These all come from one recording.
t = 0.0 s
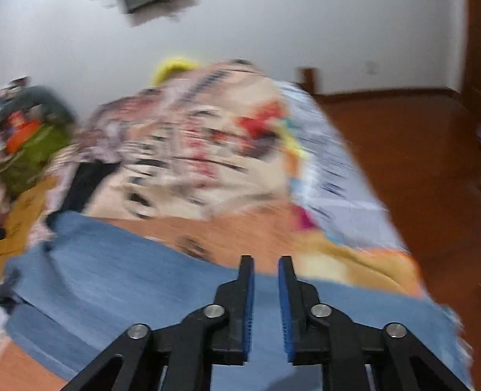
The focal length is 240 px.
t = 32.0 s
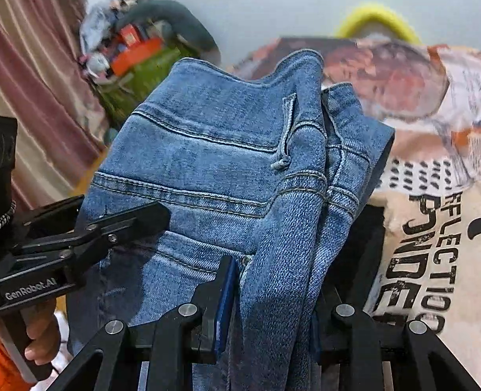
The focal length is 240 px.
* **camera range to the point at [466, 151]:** 0.200 meters
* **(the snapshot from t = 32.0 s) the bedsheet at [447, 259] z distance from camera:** 0.126 meters
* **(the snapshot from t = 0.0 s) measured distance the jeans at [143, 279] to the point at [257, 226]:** 0.170 meters
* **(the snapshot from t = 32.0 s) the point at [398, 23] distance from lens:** 0.675 meters
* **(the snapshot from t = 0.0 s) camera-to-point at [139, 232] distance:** 0.365 meters
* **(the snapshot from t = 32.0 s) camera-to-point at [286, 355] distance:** 0.075 meters
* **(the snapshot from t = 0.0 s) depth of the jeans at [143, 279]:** 0.263 meters
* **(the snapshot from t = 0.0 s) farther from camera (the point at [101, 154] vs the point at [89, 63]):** The point at [89, 63]
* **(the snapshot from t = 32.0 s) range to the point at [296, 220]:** 0.095 meters
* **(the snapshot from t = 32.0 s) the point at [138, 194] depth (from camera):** 0.151 meters
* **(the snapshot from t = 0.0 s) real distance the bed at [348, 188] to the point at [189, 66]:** 1.330 meters
